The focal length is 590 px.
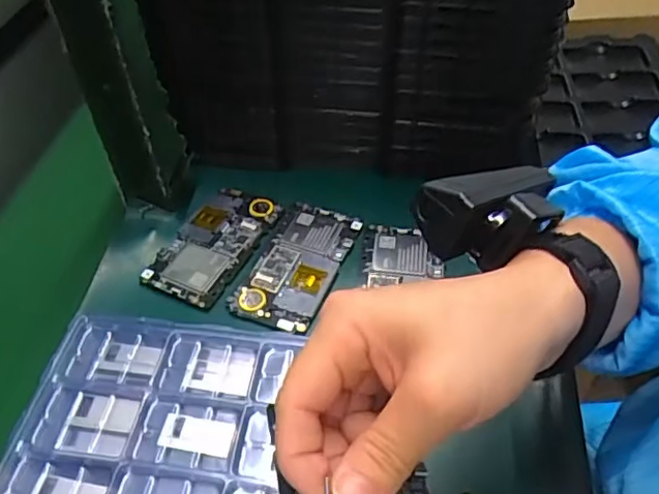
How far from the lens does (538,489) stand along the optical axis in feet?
1.13

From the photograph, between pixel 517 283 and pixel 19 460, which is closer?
pixel 517 283

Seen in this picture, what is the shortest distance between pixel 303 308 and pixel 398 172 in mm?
170

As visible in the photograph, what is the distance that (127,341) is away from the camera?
406mm

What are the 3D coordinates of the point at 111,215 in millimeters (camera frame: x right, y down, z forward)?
(-185, -27, 496)

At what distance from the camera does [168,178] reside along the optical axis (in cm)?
48.2

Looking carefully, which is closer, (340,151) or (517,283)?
(517,283)

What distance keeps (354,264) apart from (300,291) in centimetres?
5.3

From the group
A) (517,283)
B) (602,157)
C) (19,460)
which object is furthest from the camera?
(19,460)

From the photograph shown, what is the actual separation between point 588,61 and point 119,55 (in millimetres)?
909

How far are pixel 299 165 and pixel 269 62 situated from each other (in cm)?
11.2

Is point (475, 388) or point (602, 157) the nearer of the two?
point (475, 388)

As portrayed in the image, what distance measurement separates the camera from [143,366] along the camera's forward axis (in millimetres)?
393

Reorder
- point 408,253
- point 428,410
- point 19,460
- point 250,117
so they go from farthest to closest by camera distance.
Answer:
point 250,117 > point 408,253 > point 19,460 > point 428,410

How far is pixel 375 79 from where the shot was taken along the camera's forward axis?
48.0cm

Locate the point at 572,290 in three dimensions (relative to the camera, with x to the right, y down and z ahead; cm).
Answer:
(9.4, 1.7, 23.3)

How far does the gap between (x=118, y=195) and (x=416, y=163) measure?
259mm

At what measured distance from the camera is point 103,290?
0.44m

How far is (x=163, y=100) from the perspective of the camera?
46.4 centimetres

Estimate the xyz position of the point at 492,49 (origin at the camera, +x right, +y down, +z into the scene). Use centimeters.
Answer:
(11.9, -14.5, 43.8)

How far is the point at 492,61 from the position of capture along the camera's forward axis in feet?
1.47

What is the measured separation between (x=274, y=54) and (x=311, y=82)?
41 mm

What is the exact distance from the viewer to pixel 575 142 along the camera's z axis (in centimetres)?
92.2
